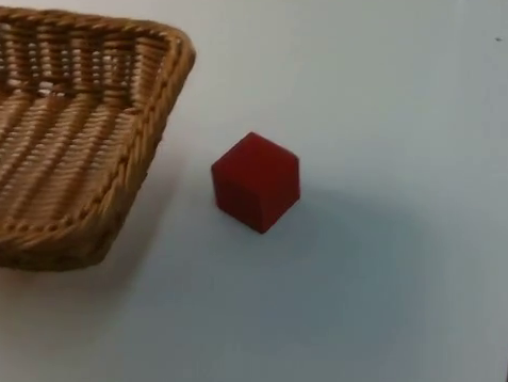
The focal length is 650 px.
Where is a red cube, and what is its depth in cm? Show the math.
Location: (255, 181)
Endpoints: (225, 213), (286, 149)
Span in pixels = √((286 - 225)² + (213 - 149)²) = 88 px
True span ≈ 7.2 cm
Depth = focal length × true span / span in pixels = 650 × 7.2 / 88 = 53.2 cm
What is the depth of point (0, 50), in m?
0.522
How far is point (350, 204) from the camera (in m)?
0.536
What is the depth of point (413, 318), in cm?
46.4
